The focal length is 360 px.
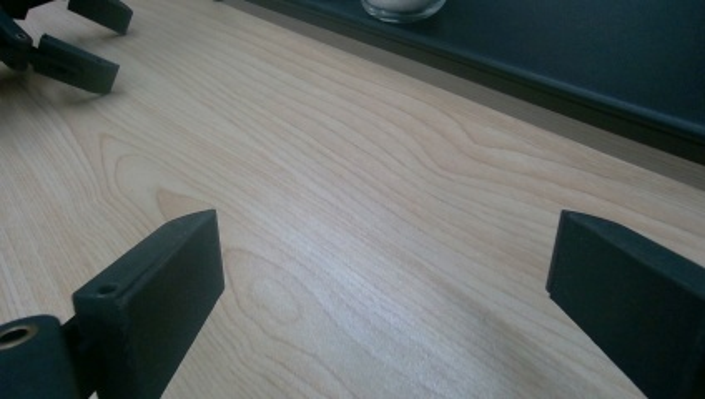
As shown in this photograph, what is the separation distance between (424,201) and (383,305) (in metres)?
0.052

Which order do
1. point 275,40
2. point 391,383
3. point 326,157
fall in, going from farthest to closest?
1. point 275,40
2. point 326,157
3. point 391,383

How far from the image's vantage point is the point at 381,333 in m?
0.129

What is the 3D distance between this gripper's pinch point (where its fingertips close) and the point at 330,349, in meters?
0.052

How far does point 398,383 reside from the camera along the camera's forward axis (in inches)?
4.66

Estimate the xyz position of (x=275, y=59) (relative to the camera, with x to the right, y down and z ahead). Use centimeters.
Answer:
(-5.3, -9.6, 24.7)

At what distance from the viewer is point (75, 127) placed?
216 millimetres

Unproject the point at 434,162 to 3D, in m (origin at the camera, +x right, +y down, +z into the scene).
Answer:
(0.040, -0.018, 0.177)

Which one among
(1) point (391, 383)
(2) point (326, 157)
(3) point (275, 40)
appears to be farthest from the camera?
(3) point (275, 40)

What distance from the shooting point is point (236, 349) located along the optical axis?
129 mm

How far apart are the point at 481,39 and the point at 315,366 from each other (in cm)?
20.3

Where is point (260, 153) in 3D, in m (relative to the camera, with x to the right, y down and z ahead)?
(-0.047, -0.023, 0.187)

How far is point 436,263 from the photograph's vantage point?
0.145 m

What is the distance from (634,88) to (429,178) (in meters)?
0.111

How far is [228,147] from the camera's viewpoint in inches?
7.58

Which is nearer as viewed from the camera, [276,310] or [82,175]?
[276,310]

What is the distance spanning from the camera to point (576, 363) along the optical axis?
114 millimetres

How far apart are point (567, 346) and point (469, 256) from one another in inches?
1.74

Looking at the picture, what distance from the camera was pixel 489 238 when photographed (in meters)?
0.149

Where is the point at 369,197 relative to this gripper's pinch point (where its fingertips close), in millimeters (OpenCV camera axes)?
(-1, -8, 54)

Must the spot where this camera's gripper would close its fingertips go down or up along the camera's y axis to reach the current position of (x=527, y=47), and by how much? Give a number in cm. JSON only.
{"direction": "up", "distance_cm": 9.5}

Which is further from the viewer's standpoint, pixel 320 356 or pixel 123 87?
pixel 123 87

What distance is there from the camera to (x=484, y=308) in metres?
0.132

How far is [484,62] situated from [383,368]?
0.166 metres

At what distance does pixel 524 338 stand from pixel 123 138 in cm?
22.2

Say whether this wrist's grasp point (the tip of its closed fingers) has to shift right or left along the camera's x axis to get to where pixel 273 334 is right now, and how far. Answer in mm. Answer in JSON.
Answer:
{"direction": "left", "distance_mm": 37}

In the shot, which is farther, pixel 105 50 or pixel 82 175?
pixel 105 50
